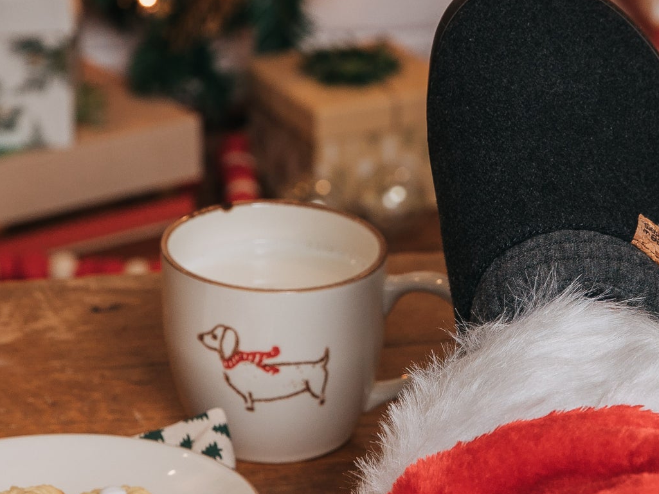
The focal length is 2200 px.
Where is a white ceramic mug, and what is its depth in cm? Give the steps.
Position in the image: (279, 322)
Opposite edges: (238, 207), (330, 449)
Span in the image = sqrt((330 - 238)^2 + (449 - 207)^2) = 259 px
Actual span: about 12.1 cm
Distance from the camera = focal length * actual span / span in the image = 2200 * 12.1 / 259 = 102.8 cm
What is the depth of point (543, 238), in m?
1.071
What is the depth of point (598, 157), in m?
1.130
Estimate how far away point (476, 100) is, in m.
1.125
